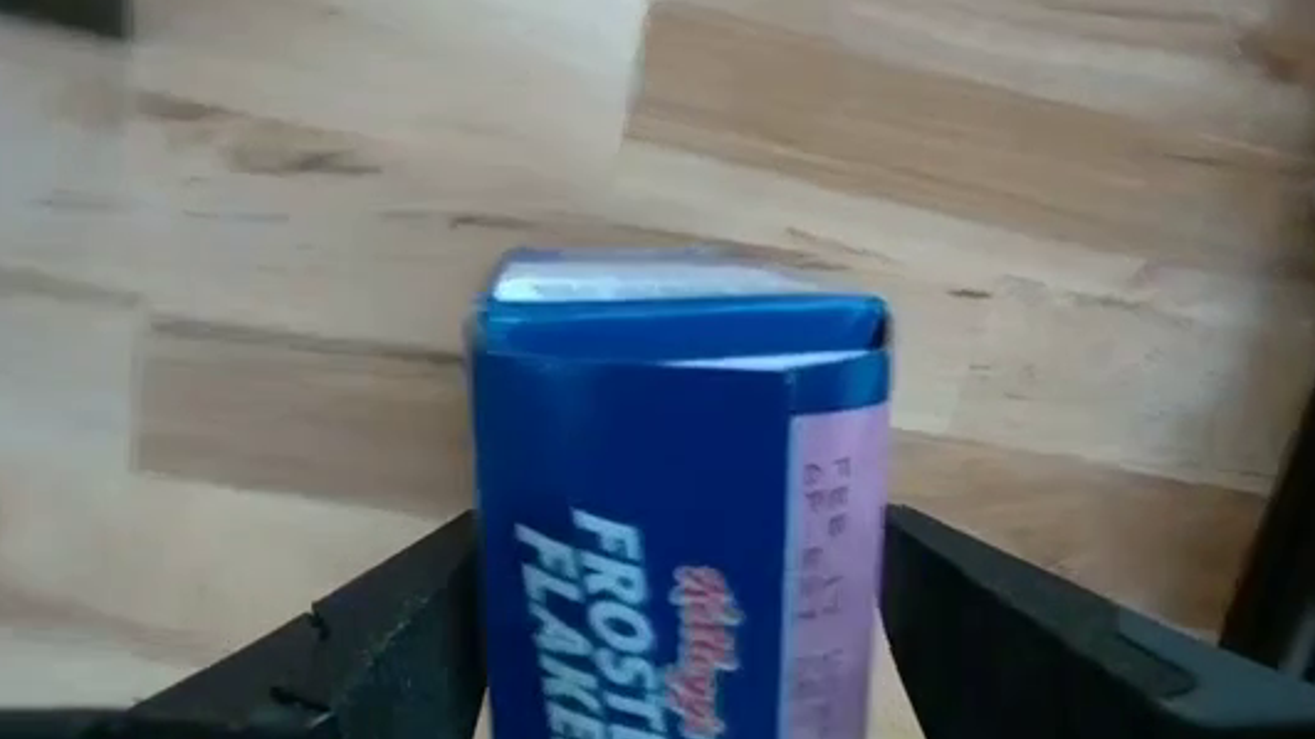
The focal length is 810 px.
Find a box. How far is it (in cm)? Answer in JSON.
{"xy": [680, 376], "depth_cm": 7.8}
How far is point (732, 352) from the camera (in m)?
0.078
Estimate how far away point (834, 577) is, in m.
0.085
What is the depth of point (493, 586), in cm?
8.7
